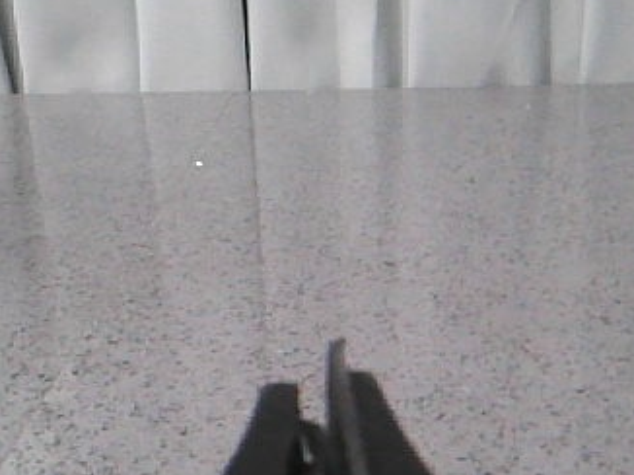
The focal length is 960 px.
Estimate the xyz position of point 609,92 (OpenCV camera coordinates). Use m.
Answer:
(0.225, -0.111, 0.736)

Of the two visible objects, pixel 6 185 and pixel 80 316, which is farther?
pixel 6 185

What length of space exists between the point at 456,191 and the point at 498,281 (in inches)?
4.85

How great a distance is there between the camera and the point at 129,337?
382mm

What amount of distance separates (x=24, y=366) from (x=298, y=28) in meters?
0.464

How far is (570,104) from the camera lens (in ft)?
2.321

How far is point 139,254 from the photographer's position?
46.1cm

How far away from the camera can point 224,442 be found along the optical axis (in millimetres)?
313

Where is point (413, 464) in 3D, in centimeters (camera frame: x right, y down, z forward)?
(0.9, 2.1, 9.2)

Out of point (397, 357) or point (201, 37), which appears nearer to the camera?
point (397, 357)

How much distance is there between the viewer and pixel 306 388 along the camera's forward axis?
0.342 meters

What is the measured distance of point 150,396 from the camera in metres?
0.341

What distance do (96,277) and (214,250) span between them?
59 millimetres

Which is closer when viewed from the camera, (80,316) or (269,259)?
(80,316)

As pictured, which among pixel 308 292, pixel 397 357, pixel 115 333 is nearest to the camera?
pixel 397 357

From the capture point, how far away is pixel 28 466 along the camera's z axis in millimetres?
304

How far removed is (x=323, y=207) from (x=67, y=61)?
36.4cm

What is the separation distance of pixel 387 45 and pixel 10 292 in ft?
1.428

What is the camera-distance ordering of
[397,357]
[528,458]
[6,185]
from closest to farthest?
[528,458]
[397,357]
[6,185]

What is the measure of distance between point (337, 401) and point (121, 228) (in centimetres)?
40.3

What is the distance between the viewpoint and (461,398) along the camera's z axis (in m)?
0.333

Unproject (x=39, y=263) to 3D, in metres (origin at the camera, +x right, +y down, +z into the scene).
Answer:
(-0.132, 0.012, 0.455)

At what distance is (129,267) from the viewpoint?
17.59 inches
